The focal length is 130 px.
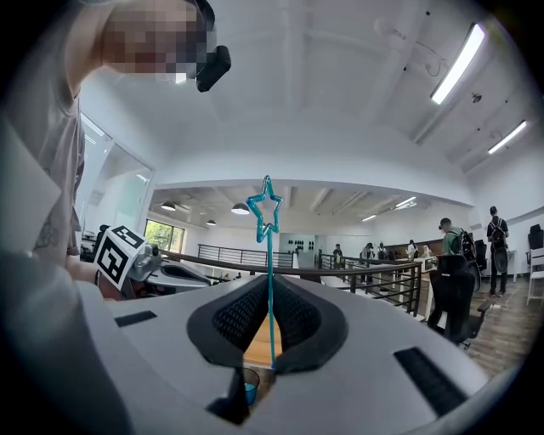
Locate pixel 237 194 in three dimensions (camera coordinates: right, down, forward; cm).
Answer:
(-158.3, -88.5, 568.4)

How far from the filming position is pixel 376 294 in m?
2.267

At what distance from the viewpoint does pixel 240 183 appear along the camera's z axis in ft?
6.158

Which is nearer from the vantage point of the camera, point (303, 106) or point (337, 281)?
point (303, 106)

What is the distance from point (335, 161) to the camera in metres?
1.709

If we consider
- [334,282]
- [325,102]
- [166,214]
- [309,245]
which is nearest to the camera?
[325,102]

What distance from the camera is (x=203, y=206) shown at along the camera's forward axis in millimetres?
6197

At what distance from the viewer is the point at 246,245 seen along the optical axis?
23.193 feet

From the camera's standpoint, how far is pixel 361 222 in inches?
255.98

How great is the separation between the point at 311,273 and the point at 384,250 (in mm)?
6111

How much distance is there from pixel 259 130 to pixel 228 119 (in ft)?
2.633

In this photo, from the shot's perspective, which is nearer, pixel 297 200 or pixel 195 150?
pixel 195 150

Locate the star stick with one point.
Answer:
(269, 255)

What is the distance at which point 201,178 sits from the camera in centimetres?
183.5

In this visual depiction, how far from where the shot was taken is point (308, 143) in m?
1.835

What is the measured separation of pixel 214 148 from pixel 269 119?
3.634ft

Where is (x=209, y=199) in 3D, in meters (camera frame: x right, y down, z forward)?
(-3.067, -0.742, 5.877)

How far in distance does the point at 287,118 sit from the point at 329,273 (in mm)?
2557
